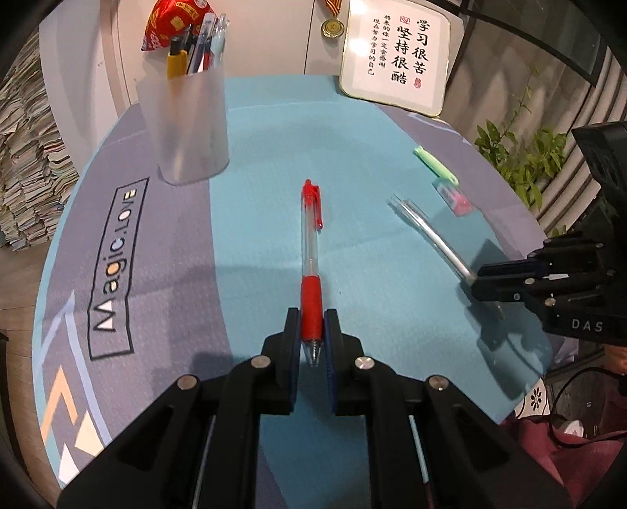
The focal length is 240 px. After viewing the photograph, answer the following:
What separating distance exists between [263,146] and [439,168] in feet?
0.628

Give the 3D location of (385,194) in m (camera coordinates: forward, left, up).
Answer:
(0.201, -0.062, 0.054)

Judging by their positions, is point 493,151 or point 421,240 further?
point 493,151

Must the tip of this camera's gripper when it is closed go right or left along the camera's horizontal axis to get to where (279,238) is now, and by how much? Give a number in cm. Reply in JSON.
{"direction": "left", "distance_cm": 2.3}

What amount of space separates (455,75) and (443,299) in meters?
0.995

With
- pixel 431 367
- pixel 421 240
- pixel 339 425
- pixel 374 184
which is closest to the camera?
pixel 339 425

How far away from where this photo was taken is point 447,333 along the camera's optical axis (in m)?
0.135

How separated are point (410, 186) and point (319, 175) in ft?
0.293

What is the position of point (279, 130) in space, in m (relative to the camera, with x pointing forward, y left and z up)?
(0.241, 0.040, 0.139)

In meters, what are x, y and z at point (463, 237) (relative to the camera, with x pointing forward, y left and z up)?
(0.187, -0.134, 0.016)

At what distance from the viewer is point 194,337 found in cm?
11.6

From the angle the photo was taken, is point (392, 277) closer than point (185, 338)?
No

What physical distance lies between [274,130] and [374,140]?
11.6 centimetres

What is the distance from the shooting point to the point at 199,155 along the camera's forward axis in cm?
16.6

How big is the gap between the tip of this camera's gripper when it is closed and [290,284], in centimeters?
2.6

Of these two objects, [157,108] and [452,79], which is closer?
[157,108]

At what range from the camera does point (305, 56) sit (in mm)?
503

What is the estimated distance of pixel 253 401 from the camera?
0.063m

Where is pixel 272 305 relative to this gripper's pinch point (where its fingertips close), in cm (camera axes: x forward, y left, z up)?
(0.3, 2.4, 0.6)

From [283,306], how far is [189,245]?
0.255 ft

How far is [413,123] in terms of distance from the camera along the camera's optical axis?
31.1 cm

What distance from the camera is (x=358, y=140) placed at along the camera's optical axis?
0.250 meters

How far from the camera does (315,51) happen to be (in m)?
0.493

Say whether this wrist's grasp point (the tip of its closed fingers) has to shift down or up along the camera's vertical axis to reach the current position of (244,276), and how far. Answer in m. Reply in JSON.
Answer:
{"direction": "up", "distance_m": 0.022}

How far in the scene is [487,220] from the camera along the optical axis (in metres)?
0.208

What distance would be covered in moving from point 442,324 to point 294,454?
12.0cm

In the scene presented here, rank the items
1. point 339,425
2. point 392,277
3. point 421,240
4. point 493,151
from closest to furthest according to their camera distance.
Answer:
point 339,425 < point 392,277 < point 421,240 < point 493,151
